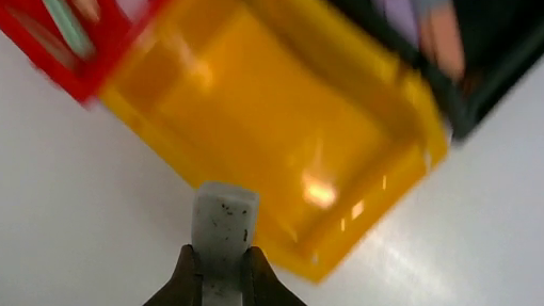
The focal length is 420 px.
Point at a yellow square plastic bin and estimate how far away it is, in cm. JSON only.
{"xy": [252, 86], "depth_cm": 29.8}
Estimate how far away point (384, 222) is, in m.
0.292
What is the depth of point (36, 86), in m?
0.318
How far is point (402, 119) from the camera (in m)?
0.240
